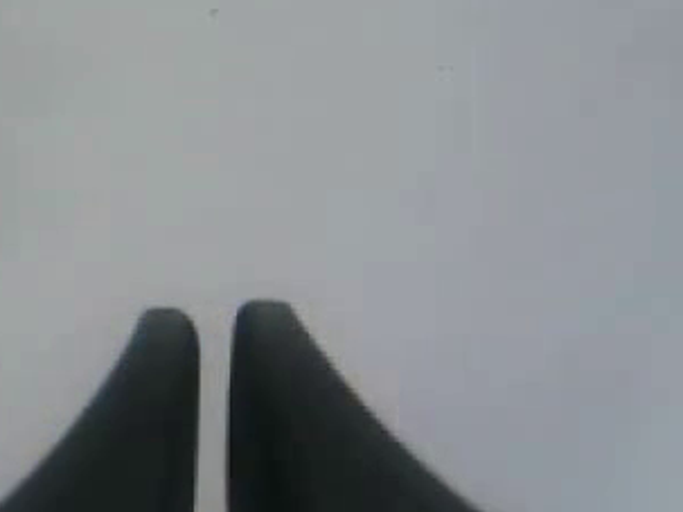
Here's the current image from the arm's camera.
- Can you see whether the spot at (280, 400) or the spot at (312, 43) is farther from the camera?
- The spot at (312, 43)
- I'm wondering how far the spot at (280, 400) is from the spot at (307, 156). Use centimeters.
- 61.3 centimeters
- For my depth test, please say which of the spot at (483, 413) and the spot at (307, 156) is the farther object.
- The spot at (483, 413)
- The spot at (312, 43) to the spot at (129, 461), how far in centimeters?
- 60.6 centimeters
